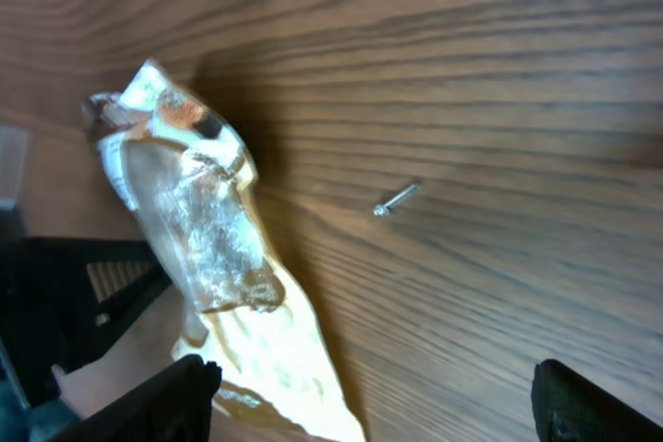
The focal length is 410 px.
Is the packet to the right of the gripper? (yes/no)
no

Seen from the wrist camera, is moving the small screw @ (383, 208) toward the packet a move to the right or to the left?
left

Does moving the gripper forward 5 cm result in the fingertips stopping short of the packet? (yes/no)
yes

